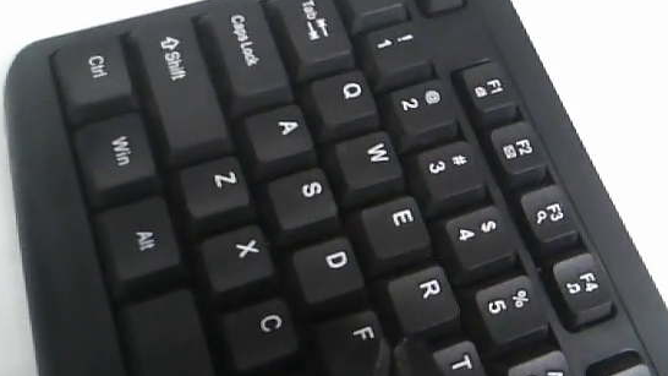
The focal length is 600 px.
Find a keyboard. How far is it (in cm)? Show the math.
Location: (274, 179)
Endpoints: (25, 271), (646, 271)
Size in the image = 646 − 25 = 621 px
Physical size ≈ 15.1 cm
Distance = focal length × physical size / size in the image = 600 × 15.1 / 621 = 14.6 cm
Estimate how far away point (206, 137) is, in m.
0.15
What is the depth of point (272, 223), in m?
0.15
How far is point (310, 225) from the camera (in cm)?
14.6
